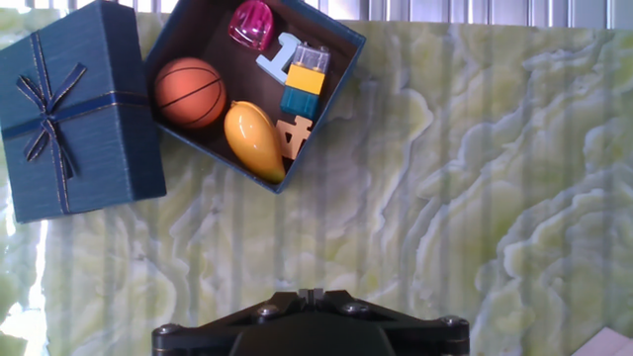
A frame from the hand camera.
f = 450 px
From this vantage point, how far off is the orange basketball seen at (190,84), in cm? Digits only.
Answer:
37.0
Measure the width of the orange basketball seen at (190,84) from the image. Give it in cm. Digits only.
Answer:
5.7
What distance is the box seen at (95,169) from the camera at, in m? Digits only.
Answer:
0.343
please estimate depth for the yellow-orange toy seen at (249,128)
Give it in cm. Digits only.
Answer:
39.3
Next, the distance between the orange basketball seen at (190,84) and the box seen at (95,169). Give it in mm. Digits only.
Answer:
99
